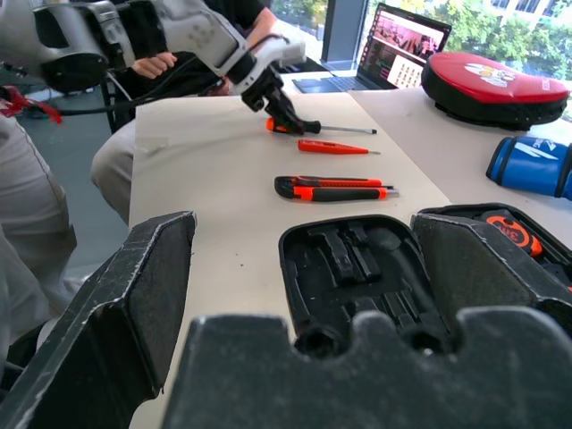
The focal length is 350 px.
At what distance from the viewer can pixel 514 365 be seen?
0.145ft

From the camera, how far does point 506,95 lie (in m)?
0.545

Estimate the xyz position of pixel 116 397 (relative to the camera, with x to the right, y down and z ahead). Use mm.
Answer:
(-29, 32, 60)

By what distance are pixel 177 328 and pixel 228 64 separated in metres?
0.415

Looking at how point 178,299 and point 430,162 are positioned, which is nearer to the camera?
point 178,299

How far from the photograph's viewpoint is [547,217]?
40.8cm

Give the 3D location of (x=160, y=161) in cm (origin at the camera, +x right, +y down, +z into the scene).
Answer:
(-16.1, -6.7, 46.4)

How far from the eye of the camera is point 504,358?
0.148ft

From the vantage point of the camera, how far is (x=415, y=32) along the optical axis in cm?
113.2

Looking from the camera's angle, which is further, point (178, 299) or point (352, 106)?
point (352, 106)

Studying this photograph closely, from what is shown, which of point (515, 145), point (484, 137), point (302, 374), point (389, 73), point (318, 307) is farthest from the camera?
point (389, 73)

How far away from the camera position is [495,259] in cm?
6.6

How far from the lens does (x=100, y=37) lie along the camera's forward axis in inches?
13.37

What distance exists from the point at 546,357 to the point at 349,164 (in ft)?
1.467

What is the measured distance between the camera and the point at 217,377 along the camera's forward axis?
43 mm

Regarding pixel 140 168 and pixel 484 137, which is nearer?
pixel 140 168

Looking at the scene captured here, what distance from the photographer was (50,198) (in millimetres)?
670

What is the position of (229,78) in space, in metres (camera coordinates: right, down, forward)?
(-0.068, -0.172, 0.450)

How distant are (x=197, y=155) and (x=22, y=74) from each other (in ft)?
0.681

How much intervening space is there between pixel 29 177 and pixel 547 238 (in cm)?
76.8

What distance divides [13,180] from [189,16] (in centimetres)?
43.2

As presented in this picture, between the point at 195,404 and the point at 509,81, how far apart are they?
721mm

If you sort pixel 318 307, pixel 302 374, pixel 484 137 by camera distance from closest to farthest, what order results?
pixel 302 374 → pixel 318 307 → pixel 484 137
